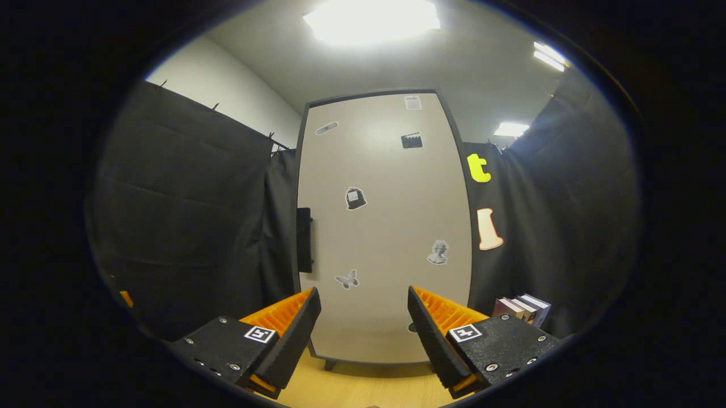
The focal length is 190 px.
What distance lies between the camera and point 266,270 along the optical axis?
1103 mm

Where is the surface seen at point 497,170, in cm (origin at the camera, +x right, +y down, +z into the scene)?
(99.5, -31.8, 105.3)

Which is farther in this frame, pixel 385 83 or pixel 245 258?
pixel 385 83

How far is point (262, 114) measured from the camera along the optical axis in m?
1.614

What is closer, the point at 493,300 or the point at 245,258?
the point at 493,300

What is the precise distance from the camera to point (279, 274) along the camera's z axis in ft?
3.617

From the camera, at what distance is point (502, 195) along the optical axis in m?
0.967

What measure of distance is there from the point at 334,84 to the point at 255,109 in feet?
3.463

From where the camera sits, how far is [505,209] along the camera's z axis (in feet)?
3.018

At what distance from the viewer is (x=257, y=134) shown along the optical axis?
125.9 centimetres

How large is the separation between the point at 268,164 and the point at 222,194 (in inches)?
22.45

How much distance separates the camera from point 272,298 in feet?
3.470

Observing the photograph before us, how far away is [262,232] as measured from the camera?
1.207 meters

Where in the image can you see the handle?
(304, 239)

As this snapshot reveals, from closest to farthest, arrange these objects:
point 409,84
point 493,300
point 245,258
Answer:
1. point 493,300
2. point 245,258
3. point 409,84

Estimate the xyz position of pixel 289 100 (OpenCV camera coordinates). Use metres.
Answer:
(-1.061, -1.775, 2.037)

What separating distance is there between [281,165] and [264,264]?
3.061 feet

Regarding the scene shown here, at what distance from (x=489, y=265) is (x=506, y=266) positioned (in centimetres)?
12.3
